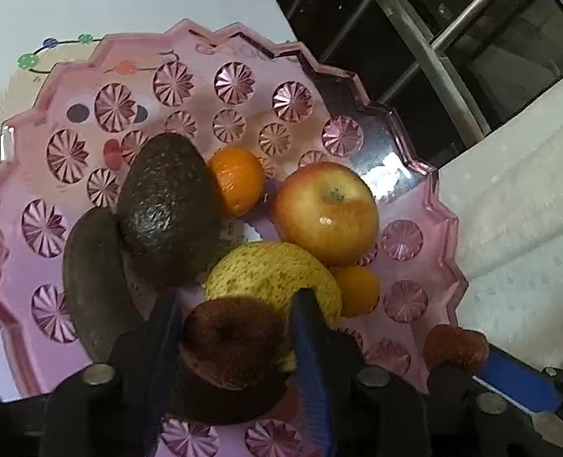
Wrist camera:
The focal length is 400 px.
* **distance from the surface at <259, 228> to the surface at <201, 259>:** 7.2 cm
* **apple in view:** true
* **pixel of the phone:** not in view
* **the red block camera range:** not in frame
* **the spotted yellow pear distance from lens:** 19.0 cm
